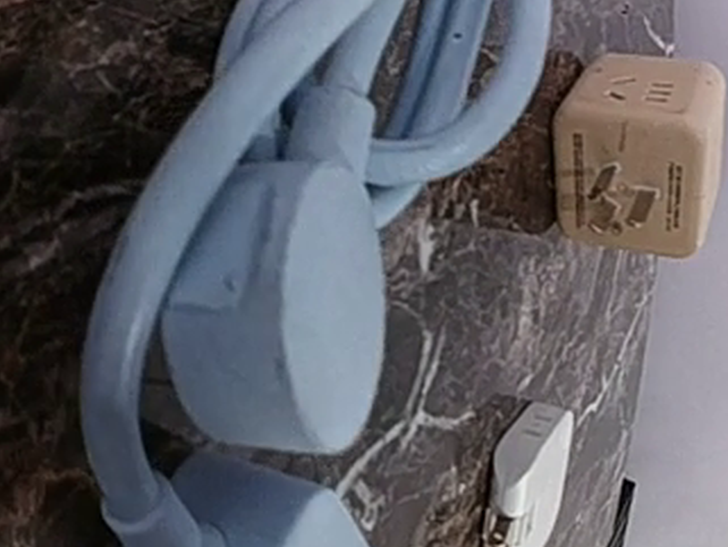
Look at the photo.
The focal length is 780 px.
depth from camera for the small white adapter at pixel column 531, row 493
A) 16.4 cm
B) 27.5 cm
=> B
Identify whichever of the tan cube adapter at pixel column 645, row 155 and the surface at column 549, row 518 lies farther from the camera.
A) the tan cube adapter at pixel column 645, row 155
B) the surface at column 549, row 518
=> B
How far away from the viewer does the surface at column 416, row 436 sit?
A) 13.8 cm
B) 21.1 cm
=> B
